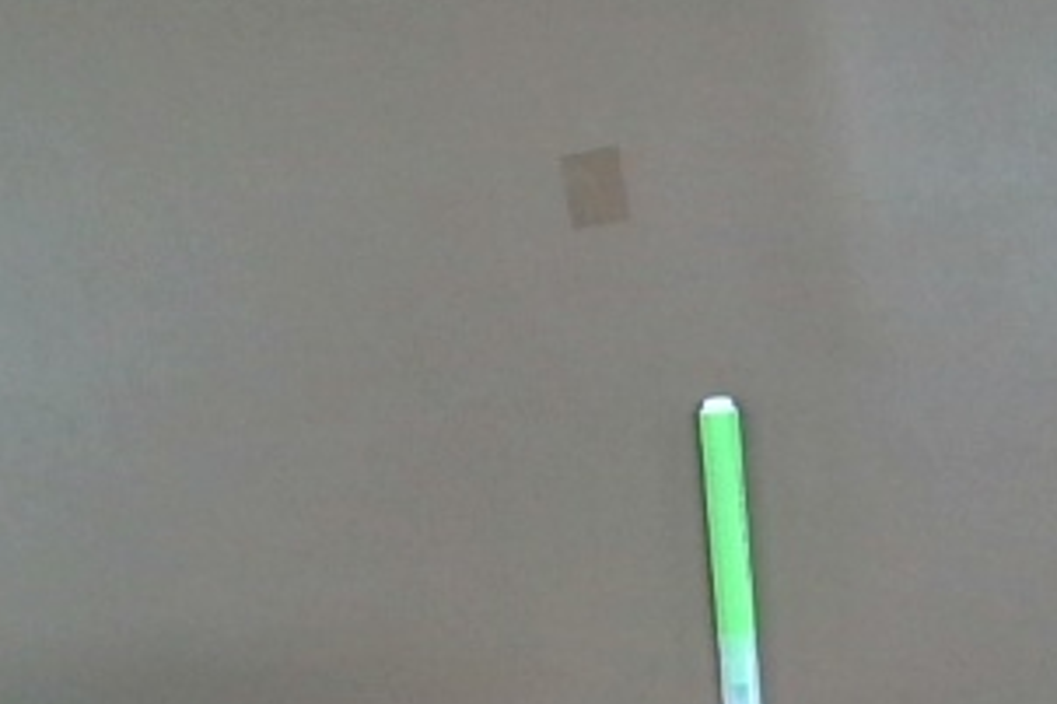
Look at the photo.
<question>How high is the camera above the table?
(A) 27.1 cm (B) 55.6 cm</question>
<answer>B</answer>
